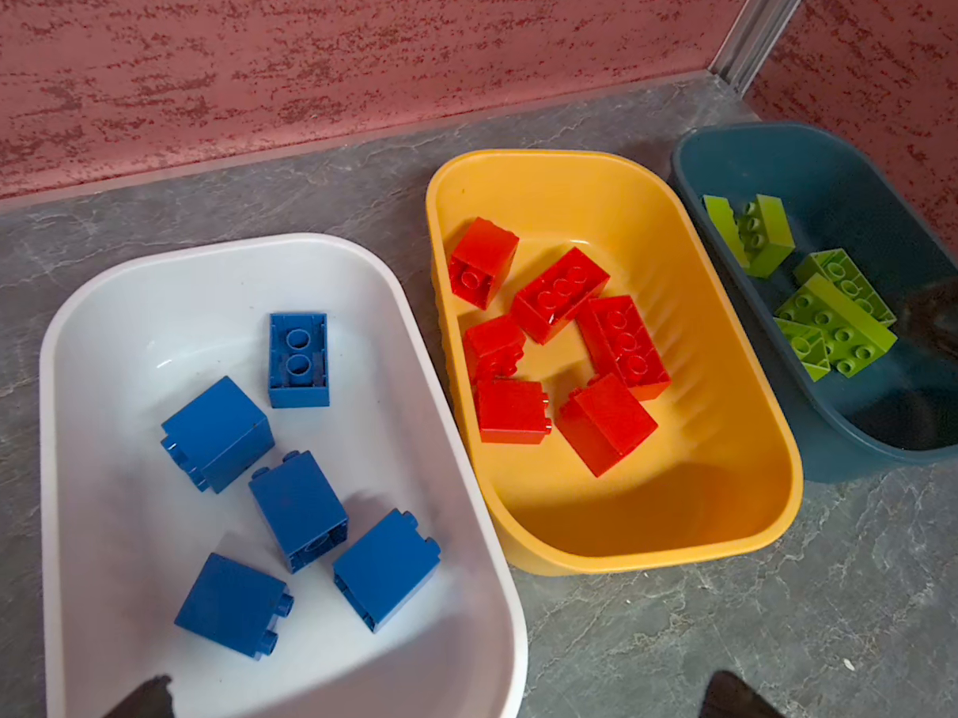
Question: In the frame, which way do you look from the yellow tub at 699,497 to find the green brick at 857,339: down or up?
a: up
b: down
Answer: a: up

Question: If the robot picked up the dark teal tub at 915,412, which horizontal direction would it need to carry it to reach the yellow tub at 699,497?
a: left
b: right
Answer: a: left

Question: Is the blue brick at 219,435 more than 9.8 cm distant from the gripper fingertips along a straight line?
a: Yes
b: No
Answer: a: Yes

Question: Direction check: does moving the blue brick at 219,435 to the green brick at 857,339 mean going left or right in the image?
a: right
b: left
Answer: a: right

Question: Would the fingertips undershoot the dark teal tub at 915,412 if the gripper advanced 43 cm?
a: Yes
b: No
Answer: b: No

